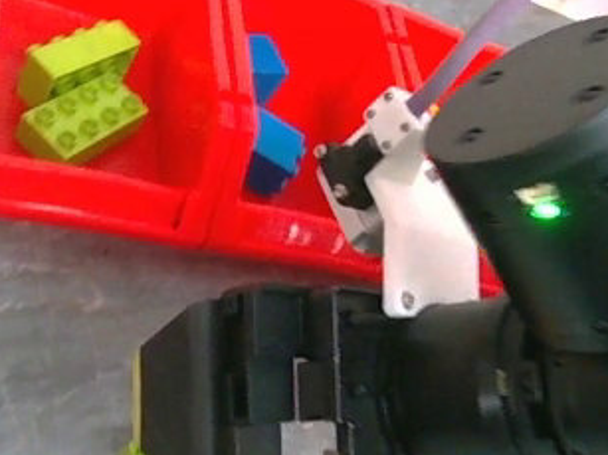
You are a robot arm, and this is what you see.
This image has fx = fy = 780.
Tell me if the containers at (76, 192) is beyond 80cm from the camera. No.
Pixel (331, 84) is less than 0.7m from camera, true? Yes.
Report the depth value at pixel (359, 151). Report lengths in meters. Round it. 0.27m.
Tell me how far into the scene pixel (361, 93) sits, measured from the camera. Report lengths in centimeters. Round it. 50cm.
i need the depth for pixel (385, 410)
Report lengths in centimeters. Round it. 25cm.
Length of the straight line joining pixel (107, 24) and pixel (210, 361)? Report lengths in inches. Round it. 10in.
